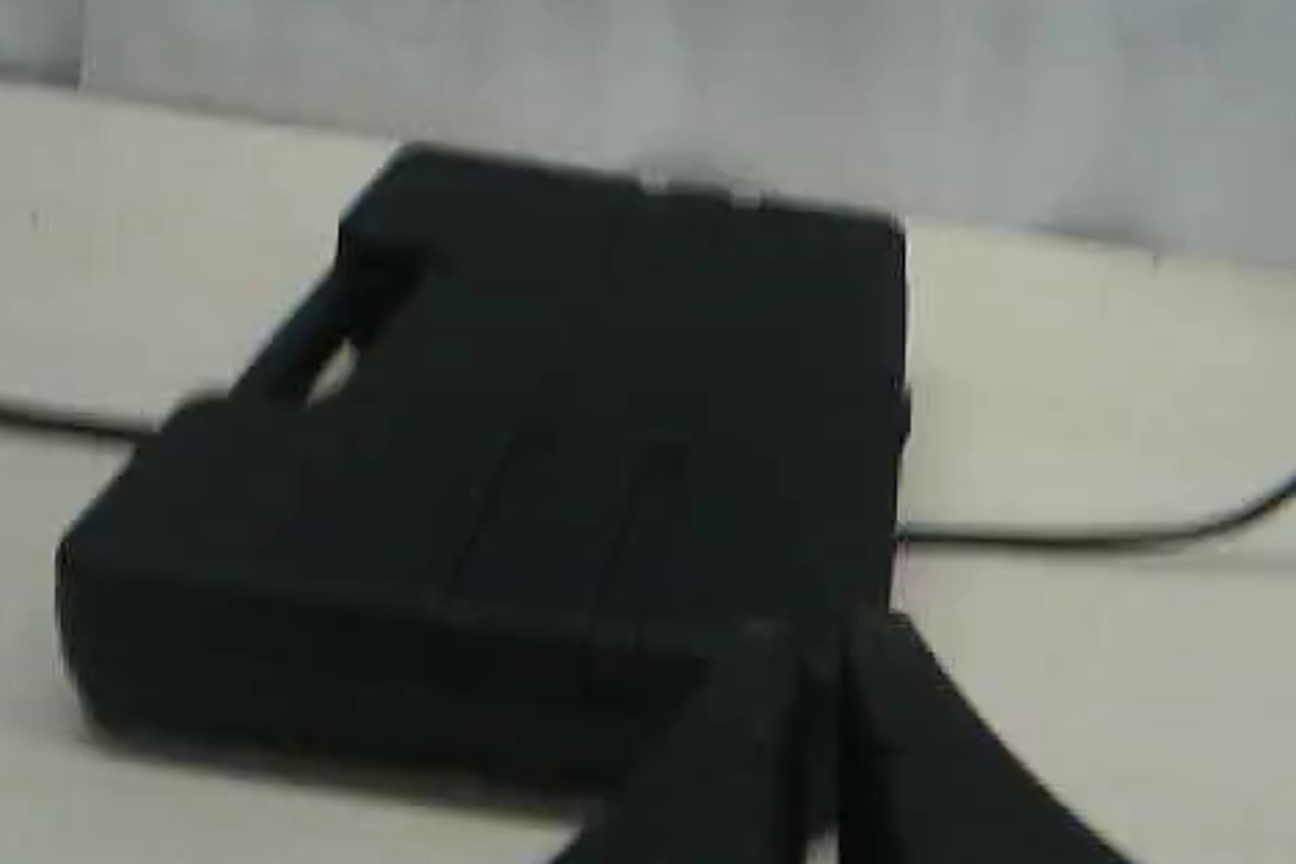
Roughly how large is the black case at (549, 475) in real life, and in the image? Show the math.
Real size ≈ 19.7 cm
Endpoints: (167, 426), (893, 521)
Size in the image = sqrt((893 - 167)^2 + (521 - 426)^2) = 732 px
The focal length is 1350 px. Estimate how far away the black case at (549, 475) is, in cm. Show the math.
Distance = focal length * real size / size in the image = 1350 * 19.7 / 732 = 36.3 cm
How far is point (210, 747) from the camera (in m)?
0.35
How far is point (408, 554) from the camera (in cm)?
33.5
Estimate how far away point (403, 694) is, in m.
0.33
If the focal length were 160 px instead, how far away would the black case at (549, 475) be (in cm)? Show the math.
Distance = focal length * real size / size in the image = 160 * 19.7 / 732 = 4.3 cm
